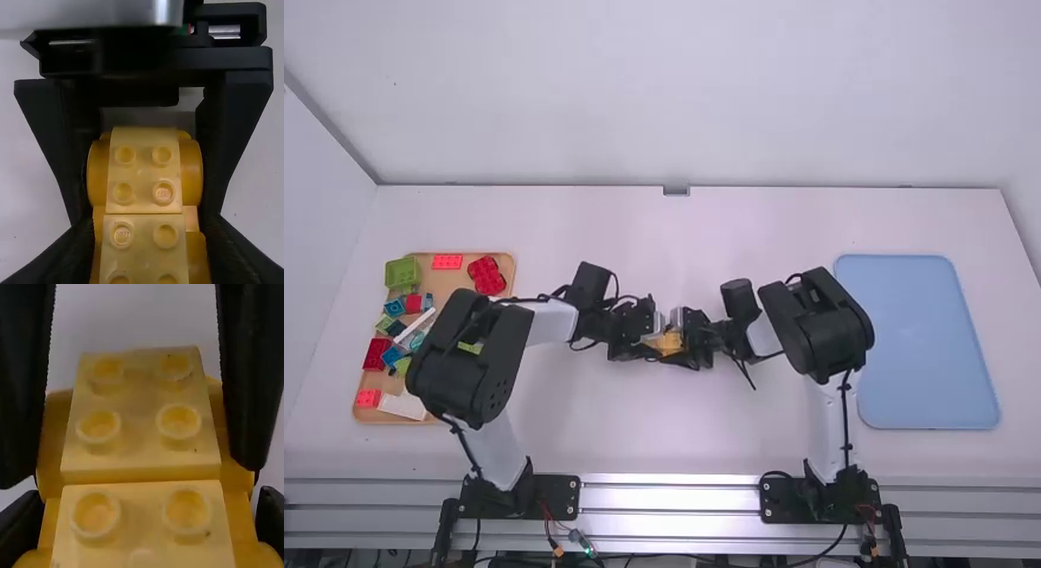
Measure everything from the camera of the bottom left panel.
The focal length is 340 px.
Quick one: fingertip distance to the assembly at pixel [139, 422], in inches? roughly 1.4 inches
